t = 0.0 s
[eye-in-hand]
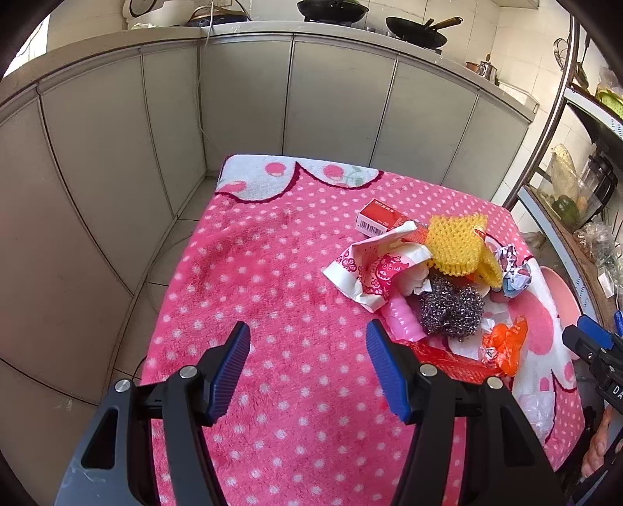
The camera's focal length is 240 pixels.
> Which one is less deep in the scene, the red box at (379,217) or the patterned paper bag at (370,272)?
patterned paper bag
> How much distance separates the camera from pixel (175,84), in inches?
21.5
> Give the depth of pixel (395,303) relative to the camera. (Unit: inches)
7.3
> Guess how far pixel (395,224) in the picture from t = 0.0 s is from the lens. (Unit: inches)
9.1
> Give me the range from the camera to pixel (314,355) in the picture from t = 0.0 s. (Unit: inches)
6.8
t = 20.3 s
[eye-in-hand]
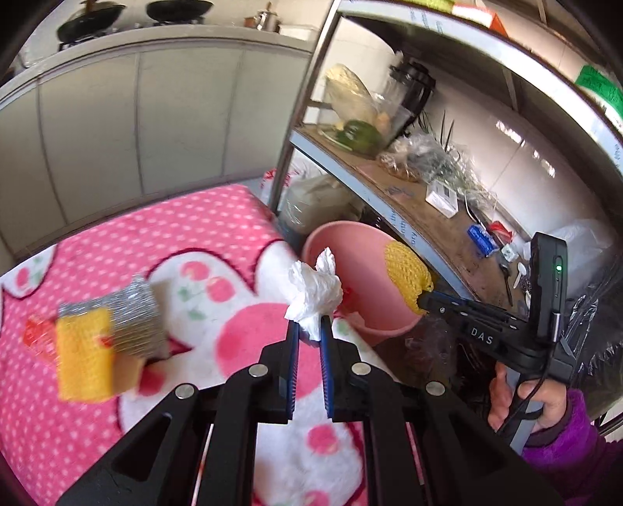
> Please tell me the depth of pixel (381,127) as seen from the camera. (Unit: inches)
19.4
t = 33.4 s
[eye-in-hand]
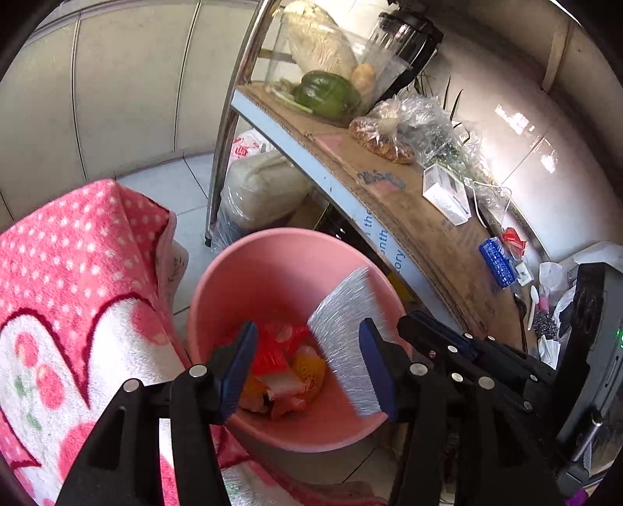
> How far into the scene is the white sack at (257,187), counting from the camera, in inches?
17.0
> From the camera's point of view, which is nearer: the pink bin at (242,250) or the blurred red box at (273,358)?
pink bin
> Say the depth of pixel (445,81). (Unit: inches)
15.1
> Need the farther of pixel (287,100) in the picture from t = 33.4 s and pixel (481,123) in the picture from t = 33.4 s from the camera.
pixel (481,123) in the picture from t = 33.4 s
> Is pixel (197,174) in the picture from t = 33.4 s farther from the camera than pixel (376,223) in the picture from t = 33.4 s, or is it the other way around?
pixel (197,174) in the picture from t = 33.4 s
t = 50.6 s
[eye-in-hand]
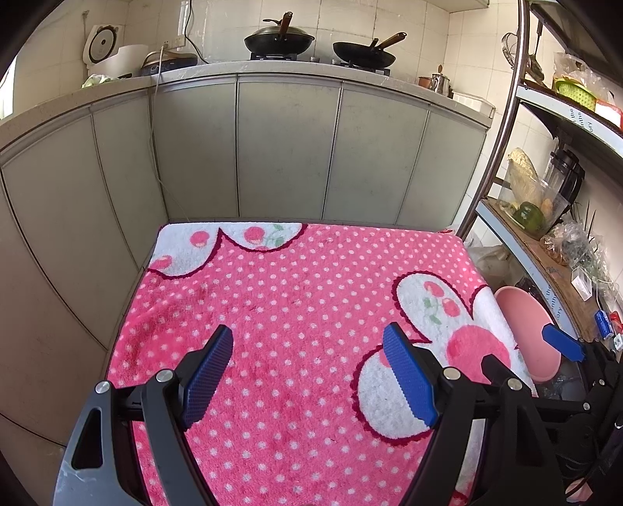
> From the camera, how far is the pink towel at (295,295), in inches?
10.9
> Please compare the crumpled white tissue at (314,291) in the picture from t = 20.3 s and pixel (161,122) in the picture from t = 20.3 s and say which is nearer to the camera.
crumpled white tissue at (314,291) in the picture from t = 20.3 s
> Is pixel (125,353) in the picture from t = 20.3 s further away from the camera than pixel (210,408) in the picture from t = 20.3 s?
Yes
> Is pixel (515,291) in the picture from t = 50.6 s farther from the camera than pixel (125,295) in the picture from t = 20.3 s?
Yes
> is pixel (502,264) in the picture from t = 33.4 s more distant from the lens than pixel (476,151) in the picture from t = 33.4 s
No
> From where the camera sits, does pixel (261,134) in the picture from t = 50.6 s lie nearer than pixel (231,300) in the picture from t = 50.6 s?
No
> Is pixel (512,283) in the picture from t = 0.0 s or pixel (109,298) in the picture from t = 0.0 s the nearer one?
pixel (512,283) in the picture from t = 0.0 s
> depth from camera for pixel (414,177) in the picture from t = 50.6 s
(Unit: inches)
39.8
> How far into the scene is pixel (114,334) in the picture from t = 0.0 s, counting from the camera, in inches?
20.0
